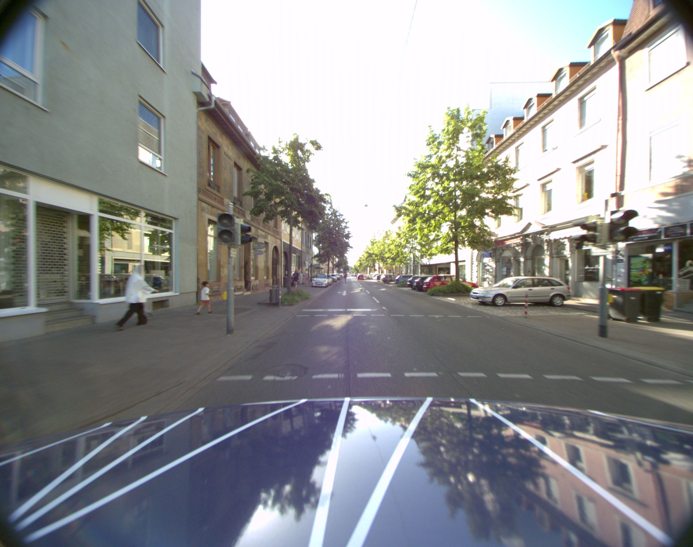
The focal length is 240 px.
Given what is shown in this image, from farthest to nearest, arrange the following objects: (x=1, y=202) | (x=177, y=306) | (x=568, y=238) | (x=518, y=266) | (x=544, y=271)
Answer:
(x=518, y=266), (x=544, y=271), (x=568, y=238), (x=177, y=306), (x=1, y=202)

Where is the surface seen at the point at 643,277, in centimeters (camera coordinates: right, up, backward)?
(1271, -8, -1047)

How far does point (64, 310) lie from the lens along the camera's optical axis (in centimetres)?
595

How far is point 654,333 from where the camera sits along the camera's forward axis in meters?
6.76

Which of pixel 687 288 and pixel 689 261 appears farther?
pixel 689 261

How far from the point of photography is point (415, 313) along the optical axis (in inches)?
405

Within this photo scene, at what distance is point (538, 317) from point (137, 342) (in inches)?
496

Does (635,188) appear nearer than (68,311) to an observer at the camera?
No

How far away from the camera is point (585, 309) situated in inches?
433

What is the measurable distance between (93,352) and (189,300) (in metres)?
5.09

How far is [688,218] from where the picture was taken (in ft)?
29.7

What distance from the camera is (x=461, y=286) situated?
1678 centimetres

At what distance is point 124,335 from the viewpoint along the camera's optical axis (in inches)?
227

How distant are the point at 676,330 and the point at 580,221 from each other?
26.0 feet

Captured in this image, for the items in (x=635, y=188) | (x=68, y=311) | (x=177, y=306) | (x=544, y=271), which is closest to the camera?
(x=68, y=311)

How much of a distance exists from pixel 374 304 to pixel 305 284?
18.6 meters

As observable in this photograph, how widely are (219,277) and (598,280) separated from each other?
64.9 ft

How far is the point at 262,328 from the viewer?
738 cm

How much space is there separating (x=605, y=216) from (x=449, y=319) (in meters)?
10.1

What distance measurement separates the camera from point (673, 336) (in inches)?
258

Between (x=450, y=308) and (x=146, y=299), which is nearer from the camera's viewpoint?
(x=146, y=299)

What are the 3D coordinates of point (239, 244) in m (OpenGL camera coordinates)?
(-2.64, 0.77, -5.91)

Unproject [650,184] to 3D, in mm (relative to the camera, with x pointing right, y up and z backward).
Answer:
(12700, 3837, -10219)
